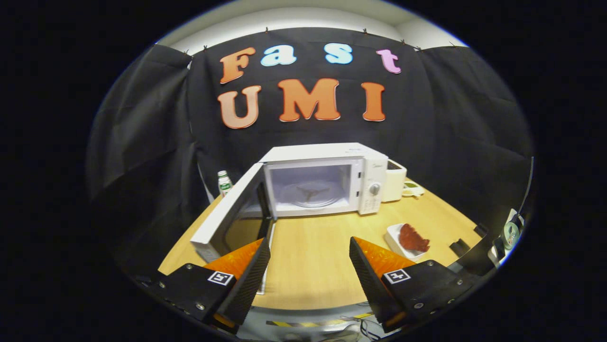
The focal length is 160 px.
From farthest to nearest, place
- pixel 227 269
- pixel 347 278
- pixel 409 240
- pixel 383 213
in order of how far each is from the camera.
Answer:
pixel 383 213 > pixel 409 240 > pixel 347 278 > pixel 227 269

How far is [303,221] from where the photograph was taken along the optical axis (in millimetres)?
552

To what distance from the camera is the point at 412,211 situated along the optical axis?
0.518m

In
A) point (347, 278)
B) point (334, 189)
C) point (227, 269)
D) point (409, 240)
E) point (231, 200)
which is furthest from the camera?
point (334, 189)

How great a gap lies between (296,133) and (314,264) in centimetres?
79.8

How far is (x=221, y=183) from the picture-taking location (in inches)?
22.16

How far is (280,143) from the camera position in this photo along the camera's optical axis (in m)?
0.931

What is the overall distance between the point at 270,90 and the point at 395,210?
97.9cm

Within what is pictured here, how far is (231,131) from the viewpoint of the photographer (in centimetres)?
89.2

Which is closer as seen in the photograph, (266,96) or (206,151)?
(266,96)

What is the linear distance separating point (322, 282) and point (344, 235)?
0.199 meters

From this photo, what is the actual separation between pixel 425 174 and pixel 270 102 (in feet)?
4.222

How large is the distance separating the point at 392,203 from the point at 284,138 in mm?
727

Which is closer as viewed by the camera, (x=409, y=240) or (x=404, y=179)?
(x=409, y=240)

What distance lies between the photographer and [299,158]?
0.470m

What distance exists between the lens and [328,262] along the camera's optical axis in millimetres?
358

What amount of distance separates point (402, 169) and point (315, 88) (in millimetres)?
700

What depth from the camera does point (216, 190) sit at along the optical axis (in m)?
1.015

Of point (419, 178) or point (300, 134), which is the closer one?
point (300, 134)

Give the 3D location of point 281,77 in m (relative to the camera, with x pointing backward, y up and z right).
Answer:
(-0.747, 0.692, -0.155)

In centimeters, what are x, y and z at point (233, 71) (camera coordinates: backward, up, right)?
(-70.4, 80.2, -49.1)

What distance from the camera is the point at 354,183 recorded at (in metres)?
0.522

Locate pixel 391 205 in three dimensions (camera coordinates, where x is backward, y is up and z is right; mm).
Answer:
(-585, -137, 360)
